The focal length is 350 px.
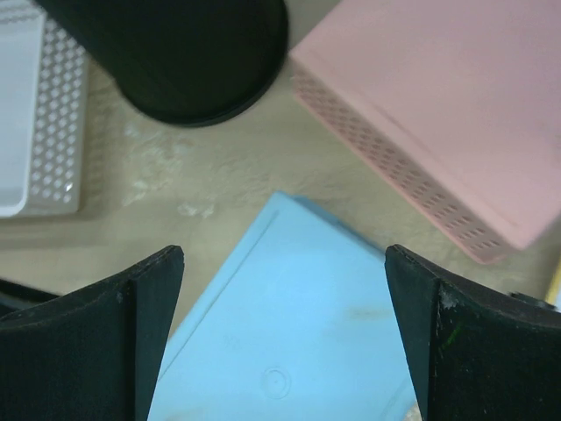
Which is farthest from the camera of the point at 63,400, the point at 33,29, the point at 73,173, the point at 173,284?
the point at 33,29

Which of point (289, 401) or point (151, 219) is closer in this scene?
point (289, 401)

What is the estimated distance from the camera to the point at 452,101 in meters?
0.293

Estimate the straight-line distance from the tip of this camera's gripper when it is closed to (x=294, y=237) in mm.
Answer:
149

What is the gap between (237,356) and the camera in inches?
11.45

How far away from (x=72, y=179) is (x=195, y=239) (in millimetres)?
169

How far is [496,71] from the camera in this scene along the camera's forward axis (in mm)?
291

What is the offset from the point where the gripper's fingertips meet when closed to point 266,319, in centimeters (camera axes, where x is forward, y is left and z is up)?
(14.2, 1.5, -7.3)

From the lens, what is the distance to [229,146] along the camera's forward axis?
1.345 ft

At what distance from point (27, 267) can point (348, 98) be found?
1.430 feet

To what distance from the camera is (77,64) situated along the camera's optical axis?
436 millimetres

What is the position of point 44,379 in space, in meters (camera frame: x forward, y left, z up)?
(0.065, 0.046, -0.031)

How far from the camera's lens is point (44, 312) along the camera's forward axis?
0.077 m

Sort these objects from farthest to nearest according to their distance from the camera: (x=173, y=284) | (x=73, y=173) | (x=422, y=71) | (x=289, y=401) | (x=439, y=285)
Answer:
(x=73, y=173) → (x=422, y=71) → (x=289, y=401) → (x=173, y=284) → (x=439, y=285)

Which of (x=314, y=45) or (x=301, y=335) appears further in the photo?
(x=314, y=45)

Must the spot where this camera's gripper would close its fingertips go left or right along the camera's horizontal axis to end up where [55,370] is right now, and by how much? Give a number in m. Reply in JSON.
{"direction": "left", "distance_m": 0.045}

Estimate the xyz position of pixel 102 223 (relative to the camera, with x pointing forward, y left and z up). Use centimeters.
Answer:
(42.2, 22.7, -1.0)

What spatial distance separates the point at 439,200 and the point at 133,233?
1.118 feet

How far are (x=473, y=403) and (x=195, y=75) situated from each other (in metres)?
0.344

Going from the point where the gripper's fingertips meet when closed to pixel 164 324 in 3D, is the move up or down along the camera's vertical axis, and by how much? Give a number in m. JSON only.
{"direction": "down", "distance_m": 0.024}

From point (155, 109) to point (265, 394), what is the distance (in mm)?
326

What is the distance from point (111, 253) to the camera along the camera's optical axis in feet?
1.357

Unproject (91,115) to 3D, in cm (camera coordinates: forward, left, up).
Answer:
(44.7, 25.6, 13.1)

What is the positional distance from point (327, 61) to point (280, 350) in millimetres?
260

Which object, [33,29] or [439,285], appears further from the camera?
[33,29]

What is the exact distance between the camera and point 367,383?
270mm

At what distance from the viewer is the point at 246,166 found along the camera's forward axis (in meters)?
0.403
